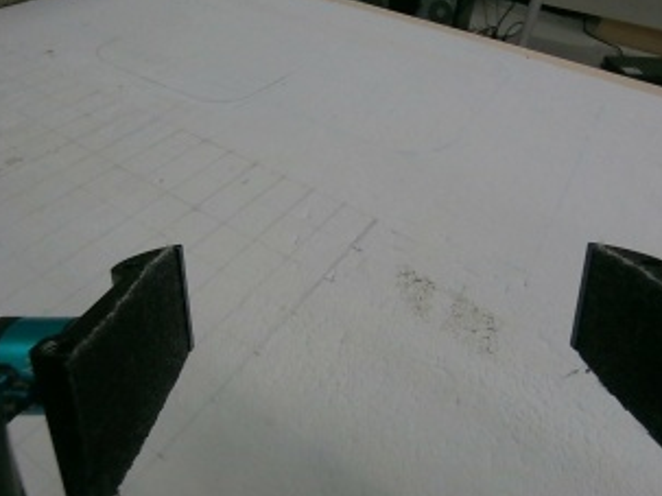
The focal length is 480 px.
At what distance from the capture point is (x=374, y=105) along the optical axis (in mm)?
322

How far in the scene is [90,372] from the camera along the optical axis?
0.06 m

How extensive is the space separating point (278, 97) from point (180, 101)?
0.07 m

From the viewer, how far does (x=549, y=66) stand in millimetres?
388

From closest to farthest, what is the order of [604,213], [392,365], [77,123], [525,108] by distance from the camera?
[392,365] < [604,213] < [77,123] < [525,108]

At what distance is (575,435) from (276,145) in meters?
0.21

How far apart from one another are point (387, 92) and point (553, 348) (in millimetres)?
216

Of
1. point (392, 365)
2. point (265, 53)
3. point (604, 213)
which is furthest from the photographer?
point (265, 53)

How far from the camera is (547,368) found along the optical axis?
0.18 meters

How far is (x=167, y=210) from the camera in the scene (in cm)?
23.5

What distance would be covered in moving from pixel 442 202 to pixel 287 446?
0.15 m

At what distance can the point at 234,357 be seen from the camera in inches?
7.04

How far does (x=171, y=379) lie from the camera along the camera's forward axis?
0.294ft

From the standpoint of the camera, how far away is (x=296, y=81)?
342mm

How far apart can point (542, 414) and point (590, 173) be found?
0.17 m

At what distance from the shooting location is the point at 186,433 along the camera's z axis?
157mm

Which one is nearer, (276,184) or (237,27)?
(276,184)

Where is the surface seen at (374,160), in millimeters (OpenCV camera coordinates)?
(25, -51, 276)

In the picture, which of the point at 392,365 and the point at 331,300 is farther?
the point at 331,300

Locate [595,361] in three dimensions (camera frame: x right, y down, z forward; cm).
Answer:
(5.2, 2.2, 9.2)

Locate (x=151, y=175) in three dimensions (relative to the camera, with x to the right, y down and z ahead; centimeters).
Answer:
(-9.6, -3.9, 25.4)

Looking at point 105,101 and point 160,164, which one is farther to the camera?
point 105,101

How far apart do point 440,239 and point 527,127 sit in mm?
137
